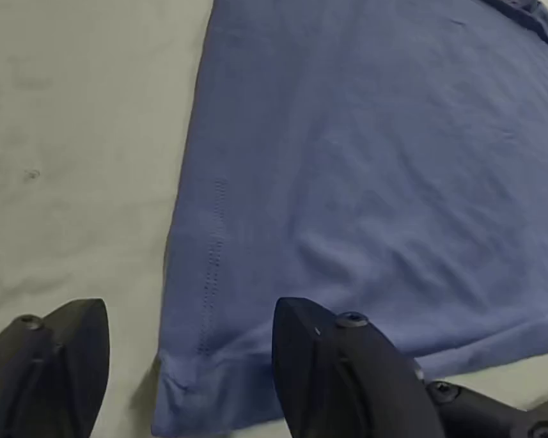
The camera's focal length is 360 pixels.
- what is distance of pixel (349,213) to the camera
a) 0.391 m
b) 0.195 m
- b
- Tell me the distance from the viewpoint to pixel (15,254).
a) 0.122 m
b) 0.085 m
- a
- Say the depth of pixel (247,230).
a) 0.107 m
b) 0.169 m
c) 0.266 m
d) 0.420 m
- b
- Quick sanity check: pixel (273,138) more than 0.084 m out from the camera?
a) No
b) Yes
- b
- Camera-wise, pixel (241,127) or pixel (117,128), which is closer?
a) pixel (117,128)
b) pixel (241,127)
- a
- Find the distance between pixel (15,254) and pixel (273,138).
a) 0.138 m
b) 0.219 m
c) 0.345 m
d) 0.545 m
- a
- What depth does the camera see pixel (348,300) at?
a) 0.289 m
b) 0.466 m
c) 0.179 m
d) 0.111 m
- c
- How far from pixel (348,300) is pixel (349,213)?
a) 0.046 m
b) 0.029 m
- a
